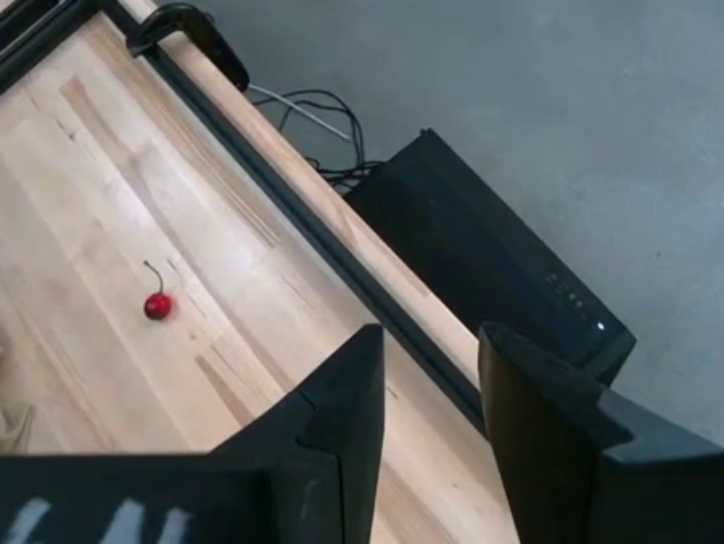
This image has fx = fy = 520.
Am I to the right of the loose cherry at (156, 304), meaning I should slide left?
Yes.
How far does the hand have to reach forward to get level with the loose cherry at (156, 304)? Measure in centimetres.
It's 31.5 cm.
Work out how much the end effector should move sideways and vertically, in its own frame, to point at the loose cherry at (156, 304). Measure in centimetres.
It's 21.3 cm to the left and 14.5 cm down.
